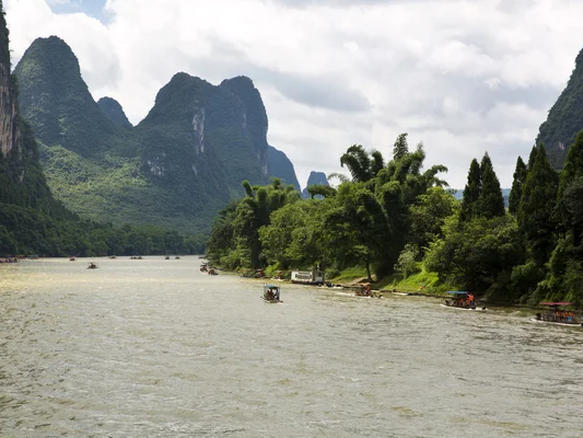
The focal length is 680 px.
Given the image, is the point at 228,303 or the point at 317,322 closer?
the point at 317,322

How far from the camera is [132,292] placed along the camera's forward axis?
236 feet

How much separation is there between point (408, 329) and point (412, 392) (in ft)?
60.1

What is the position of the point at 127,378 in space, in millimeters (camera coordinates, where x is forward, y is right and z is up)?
(26822, -6526, -6331)

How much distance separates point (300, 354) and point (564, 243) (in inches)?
1270

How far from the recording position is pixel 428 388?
86.6 feet

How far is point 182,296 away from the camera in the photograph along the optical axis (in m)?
69.2

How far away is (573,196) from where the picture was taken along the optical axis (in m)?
53.1

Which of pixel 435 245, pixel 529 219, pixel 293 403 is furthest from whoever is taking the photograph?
pixel 435 245

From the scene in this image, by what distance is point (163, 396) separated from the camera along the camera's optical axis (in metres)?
24.0

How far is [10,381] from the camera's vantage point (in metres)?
25.4

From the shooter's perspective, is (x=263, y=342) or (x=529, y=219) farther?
(x=529, y=219)

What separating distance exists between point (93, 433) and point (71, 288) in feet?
193

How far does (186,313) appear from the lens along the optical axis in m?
51.6

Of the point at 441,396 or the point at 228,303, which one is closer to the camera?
the point at 441,396

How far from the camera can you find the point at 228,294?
242ft

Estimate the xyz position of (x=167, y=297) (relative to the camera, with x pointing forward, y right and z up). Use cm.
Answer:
(6749, -1237, -783)

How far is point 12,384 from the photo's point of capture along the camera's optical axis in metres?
24.9

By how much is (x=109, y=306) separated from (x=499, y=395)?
3814cm

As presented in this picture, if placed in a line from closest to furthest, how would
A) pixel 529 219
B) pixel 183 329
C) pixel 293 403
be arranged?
pixel 293 403 → pixel 183 329 → pixel 529 219

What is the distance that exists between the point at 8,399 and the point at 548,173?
169ft

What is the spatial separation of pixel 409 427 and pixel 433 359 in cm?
1193

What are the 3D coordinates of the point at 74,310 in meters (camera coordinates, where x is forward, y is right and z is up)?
(51.22, -16.46, -6.94)
